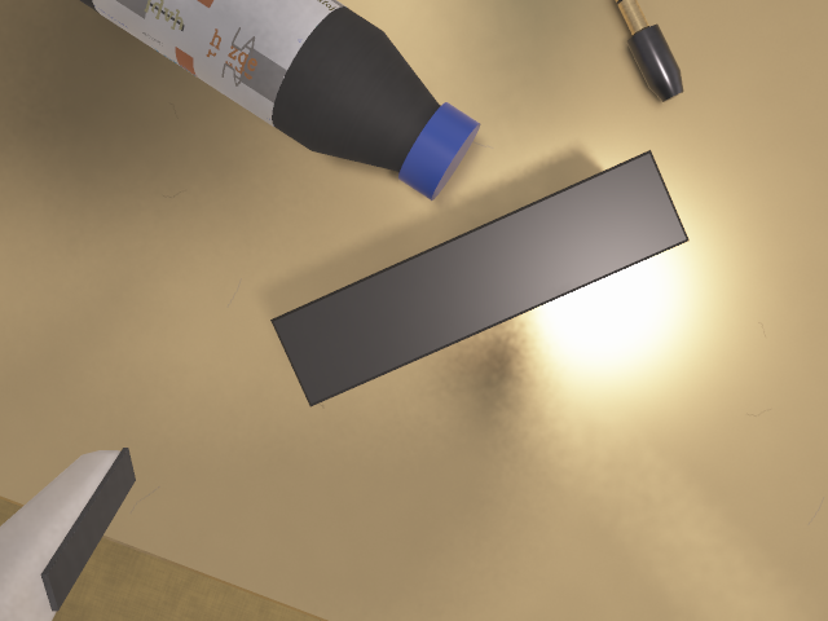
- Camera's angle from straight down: 7°
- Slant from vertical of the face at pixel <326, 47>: 73°
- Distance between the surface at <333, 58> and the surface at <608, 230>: 103 millimeters
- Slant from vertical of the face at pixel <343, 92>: 70°
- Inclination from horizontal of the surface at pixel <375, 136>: 34°
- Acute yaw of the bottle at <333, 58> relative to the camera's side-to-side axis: 33°
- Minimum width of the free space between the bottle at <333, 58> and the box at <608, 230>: 16 millimeters
